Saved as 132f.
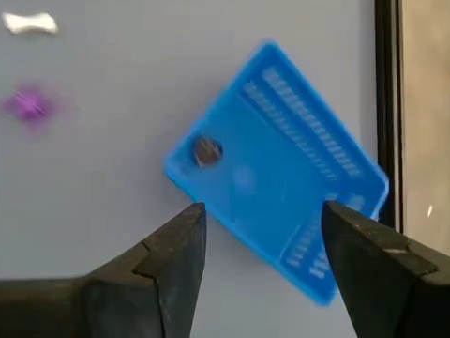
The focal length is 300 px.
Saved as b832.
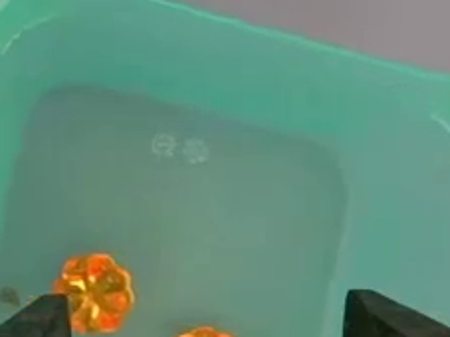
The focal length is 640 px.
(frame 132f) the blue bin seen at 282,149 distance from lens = 265 mm
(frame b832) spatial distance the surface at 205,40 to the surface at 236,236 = 75 mm
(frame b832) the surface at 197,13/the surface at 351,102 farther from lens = the surface at 351,102
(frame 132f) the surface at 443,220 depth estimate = 1791 mm
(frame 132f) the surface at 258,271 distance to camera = 251 mm
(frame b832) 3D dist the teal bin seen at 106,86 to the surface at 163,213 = 42 mm
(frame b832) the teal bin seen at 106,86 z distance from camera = 195 mm
